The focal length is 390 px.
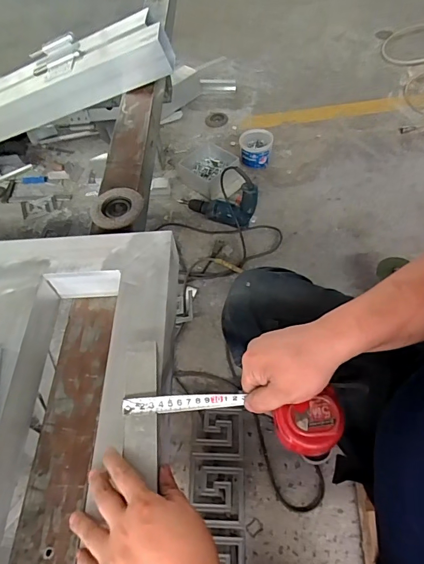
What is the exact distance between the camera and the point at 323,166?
1.446 metres

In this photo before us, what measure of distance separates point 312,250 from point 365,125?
723mm

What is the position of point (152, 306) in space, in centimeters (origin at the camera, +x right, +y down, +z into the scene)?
(-7.9, 3.3, 51.8)

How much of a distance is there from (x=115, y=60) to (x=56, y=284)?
570 millimetres

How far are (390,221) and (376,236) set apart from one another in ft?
0.261

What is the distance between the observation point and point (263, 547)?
78.2cm

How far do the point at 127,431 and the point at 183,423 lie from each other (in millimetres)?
543

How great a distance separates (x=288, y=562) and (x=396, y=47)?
228.7 cm

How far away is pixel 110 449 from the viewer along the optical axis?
40.0cm

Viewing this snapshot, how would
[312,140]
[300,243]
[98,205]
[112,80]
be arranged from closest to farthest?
1. [98,205]
2. [112,80]
3. [300,243]
4. [312,140]

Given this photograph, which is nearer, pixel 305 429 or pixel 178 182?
pixel 305 429

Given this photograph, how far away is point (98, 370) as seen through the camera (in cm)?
55.7

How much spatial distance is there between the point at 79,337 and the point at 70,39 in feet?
2.696

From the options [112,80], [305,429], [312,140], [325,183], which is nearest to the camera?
[305,429]

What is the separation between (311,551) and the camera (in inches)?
30.50

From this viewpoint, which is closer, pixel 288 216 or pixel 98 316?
pixel 98 316

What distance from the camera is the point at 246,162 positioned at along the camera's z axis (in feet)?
4.713

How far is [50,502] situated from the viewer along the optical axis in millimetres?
469

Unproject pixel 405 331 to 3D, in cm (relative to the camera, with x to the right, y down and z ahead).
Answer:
(18.9, 4.8, 38.1)

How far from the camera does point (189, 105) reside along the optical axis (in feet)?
5.573

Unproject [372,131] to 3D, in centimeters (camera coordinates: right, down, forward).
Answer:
(64.2, -60.3, 156.3)

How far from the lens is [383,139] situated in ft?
5.068

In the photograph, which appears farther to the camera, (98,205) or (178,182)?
(178,182)
